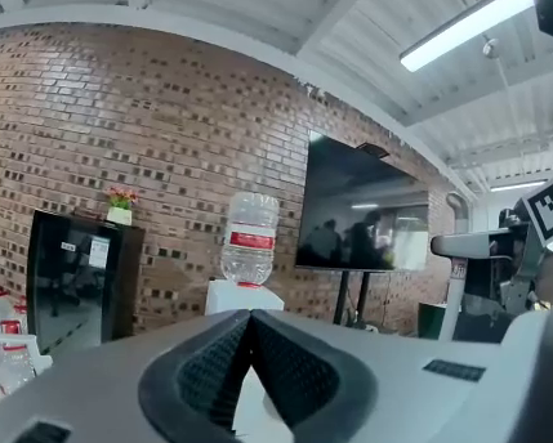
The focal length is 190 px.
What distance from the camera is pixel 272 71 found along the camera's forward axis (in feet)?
4.552

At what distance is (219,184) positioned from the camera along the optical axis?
3.847ft

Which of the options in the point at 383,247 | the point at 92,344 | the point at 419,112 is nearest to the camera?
the point at 92,344

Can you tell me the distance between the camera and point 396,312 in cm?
206.7

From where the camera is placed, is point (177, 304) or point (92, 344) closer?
point (92, 344)

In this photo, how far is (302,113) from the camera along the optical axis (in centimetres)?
149.2

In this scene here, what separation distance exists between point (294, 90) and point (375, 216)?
4.004 feet

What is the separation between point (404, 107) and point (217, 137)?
2623 mm

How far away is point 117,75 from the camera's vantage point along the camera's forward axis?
85.0 centimetres

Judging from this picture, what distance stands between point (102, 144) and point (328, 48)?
2.190 m

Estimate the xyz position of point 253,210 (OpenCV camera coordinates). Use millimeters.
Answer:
(-106, -50, 883)

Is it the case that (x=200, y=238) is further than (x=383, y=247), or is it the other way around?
(x=383, y=247)

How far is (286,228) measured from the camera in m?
1.383

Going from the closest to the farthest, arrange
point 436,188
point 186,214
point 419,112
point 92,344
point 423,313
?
point 92,344 → point 186,214 → point 423,313 → point 419,112 → point 436,188

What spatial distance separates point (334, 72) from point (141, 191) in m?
2.294

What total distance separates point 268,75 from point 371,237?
147.2 centimetres

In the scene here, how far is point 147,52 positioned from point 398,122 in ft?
9.550

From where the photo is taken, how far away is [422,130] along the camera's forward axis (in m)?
2.587

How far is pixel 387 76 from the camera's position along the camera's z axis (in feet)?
5.865

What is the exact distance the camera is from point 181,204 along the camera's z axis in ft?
3.486

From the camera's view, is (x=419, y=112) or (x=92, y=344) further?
(x=419, y=112)

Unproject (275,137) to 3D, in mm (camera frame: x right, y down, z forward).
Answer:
(-2, -625, 1364)

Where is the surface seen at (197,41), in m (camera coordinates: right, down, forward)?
(-0.584, -1.415, 1.096)
